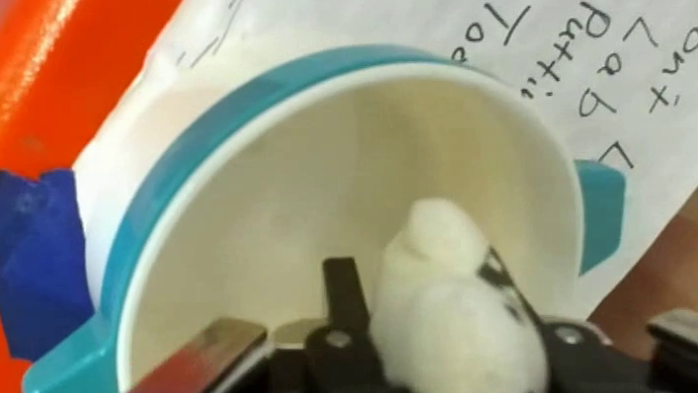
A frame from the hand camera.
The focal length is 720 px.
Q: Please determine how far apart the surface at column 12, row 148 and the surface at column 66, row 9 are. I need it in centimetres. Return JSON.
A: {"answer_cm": 3.8}
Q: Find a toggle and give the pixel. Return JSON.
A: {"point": null}
